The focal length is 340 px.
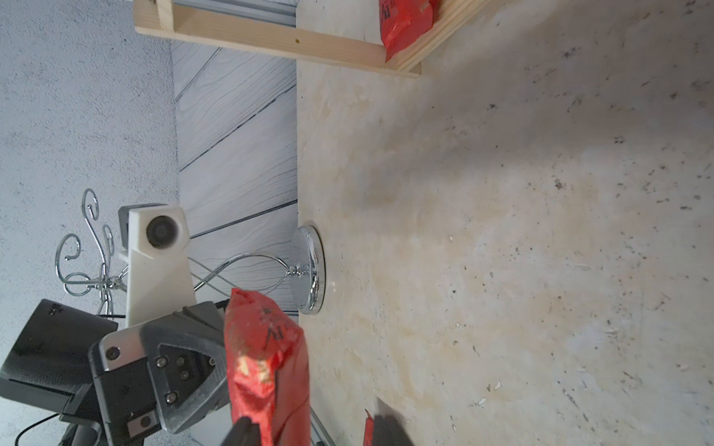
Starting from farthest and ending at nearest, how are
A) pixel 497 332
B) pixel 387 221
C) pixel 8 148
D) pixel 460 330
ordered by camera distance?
pixel 8 148, pixel 387 221, pixel 460 330, pixel 497 332

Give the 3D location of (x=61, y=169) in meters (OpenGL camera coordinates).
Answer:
(-0.526, 0.088, -0.541)

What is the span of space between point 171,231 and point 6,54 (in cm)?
61.6

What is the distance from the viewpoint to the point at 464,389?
269 millimetres

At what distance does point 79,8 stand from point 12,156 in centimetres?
27.4

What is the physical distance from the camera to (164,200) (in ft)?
2.033

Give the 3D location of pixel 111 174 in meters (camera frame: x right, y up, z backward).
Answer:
(-0.458, 0.084, -0.580)

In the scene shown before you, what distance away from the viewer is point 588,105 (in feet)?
0.630

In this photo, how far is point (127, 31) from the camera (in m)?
0.597

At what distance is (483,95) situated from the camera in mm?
252

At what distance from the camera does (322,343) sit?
1.753ft

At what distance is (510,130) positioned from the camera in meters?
0.232

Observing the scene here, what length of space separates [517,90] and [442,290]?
5.82 inches

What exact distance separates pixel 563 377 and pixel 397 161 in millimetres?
210

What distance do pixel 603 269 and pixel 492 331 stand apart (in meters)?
0.083

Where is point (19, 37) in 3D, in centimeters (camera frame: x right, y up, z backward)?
(-57.5, 29.5, -51.5)

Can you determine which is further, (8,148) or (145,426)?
(8,148)

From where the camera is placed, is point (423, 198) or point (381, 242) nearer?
point (423, 198)

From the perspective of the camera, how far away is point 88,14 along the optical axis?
56.6 cm

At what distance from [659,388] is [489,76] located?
187mm

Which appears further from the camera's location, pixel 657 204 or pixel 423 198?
pixel 423 198

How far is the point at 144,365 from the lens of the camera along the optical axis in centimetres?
19.0

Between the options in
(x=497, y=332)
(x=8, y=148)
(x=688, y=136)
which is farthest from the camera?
(x=8, y=148)
